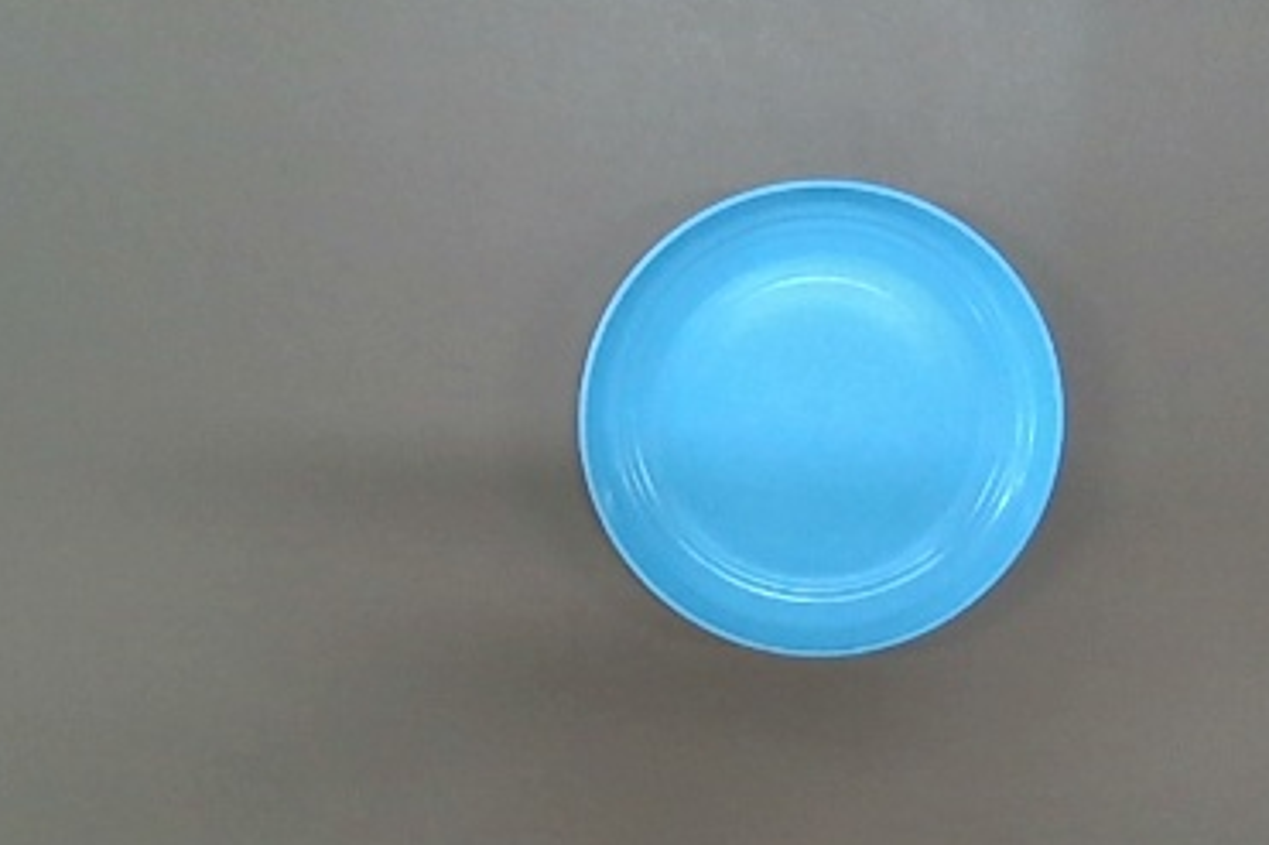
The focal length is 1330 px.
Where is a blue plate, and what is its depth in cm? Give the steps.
Location: (822, 419)
Endpoints: (579, 419), (1065, 419)
Size in pixels = 1065 − 579 = 486 px
Physical size ≈ 19.9 cm
Depth = focal length × physical size / size in pixels = 1330 × 19.9 / 486 = 54.5 cm
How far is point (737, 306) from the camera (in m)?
0.551
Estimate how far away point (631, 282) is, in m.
0.528
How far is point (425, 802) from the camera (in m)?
0.591
